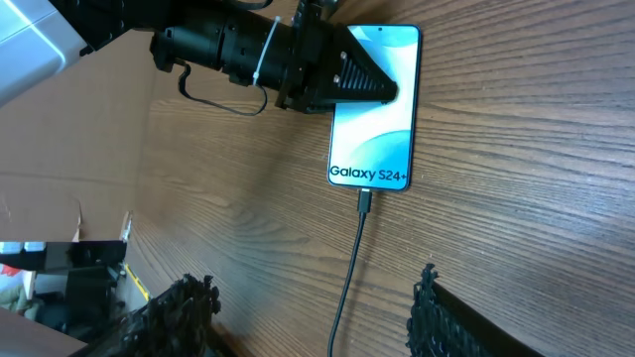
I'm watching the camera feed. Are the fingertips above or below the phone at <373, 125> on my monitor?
In the photo, the fingertips are below the phone at <373, 125>.
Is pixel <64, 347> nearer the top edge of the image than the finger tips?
No.
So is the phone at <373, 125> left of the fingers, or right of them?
Right!
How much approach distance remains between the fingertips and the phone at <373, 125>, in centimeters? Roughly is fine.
Close to 23cm.
